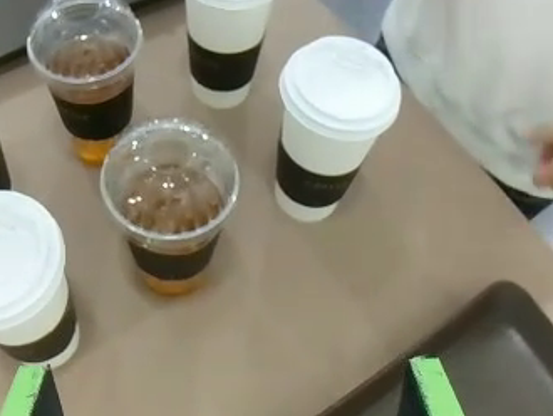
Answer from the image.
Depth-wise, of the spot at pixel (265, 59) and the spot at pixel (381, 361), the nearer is the spot at pixel (381, 361).
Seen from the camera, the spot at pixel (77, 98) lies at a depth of 0.452 m.
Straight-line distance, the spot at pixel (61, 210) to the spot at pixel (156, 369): 0.173 m.
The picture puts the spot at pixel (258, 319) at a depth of 0.508 m.
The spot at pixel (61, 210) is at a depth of 0.532 m.
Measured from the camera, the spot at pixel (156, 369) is 0.474 m away.
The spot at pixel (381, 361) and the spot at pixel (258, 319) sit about 0.111 m from each other.
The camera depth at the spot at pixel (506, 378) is 0.508 m.
